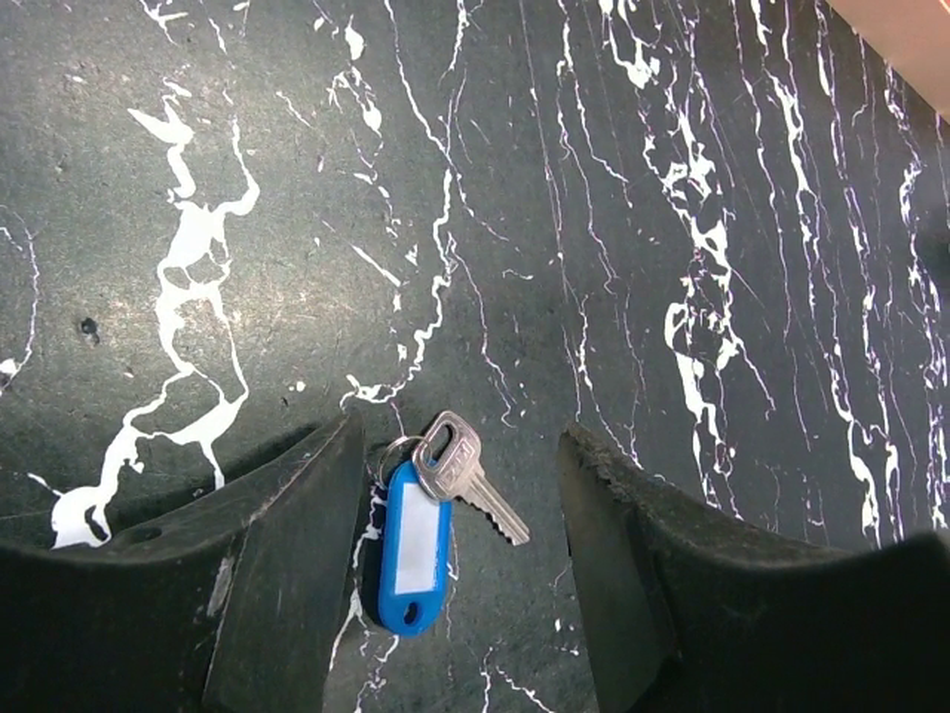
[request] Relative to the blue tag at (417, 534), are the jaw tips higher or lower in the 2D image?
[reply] Higher
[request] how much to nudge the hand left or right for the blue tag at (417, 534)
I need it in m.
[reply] Left 0.011 m
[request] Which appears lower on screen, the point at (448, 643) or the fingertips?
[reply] The point at (448, 643)
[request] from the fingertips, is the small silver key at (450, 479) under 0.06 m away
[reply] Yes
